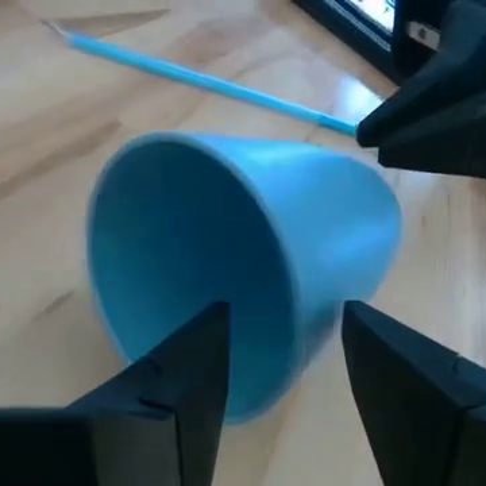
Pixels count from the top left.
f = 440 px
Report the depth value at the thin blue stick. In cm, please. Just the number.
22.1
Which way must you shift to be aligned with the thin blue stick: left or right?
left
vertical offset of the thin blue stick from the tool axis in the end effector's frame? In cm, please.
7.8 up
